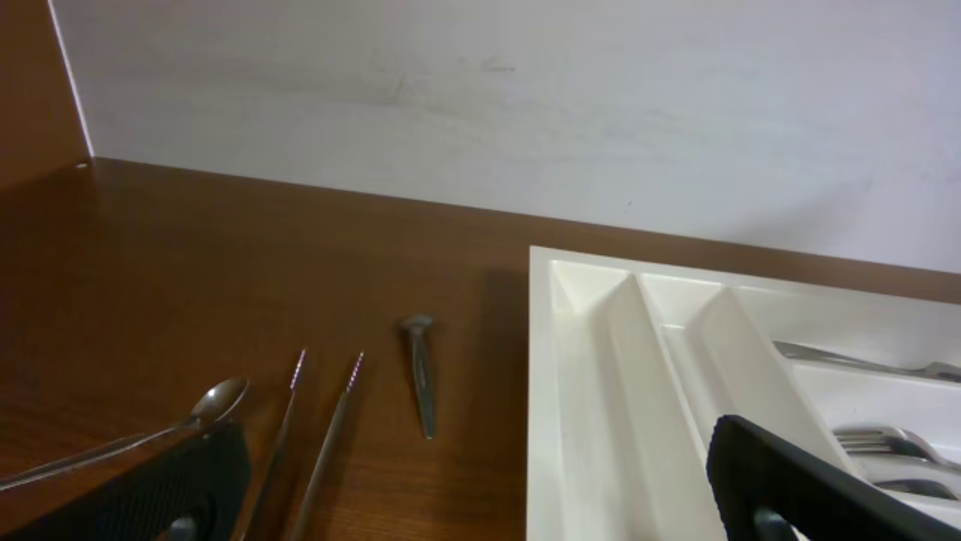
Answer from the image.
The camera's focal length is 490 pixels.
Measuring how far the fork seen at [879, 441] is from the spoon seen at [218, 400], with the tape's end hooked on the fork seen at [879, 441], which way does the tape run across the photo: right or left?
left
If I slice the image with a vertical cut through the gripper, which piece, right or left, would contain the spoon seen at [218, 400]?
left
